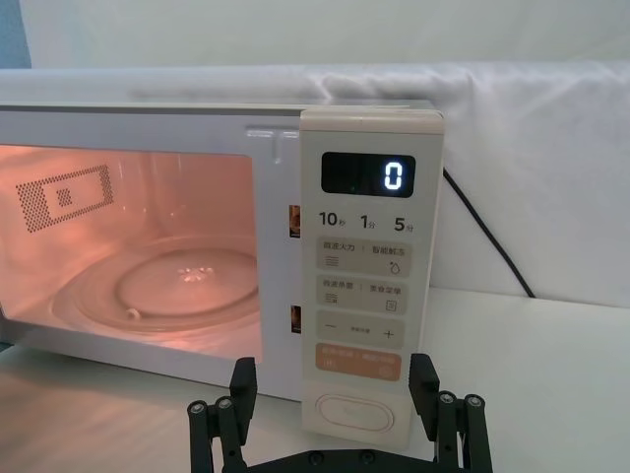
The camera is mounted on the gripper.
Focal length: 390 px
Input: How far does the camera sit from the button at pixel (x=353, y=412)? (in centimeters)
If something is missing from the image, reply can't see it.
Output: 28.4 cm.
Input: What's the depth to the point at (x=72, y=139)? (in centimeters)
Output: 26.0 cm.
